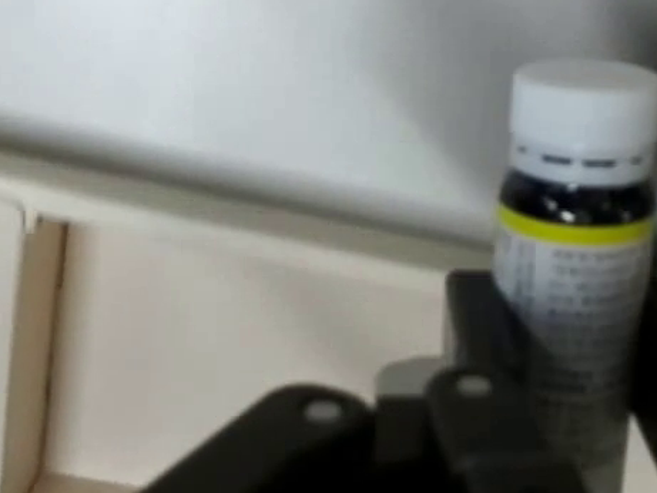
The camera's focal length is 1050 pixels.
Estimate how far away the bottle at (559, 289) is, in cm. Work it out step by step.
Actual span ≈ 2.2 cm
Opposite edges: (496, 284), (645, 296)
Span in the image = √((645 − 496)² + (296 − 284)²) = 149 px
Depth = focal length × actual span ÷ span in the image = 1050 × 2.2 ÷ 149 = 15.5 cm
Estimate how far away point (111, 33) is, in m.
0.235
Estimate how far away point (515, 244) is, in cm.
15.6
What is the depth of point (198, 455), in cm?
11.1
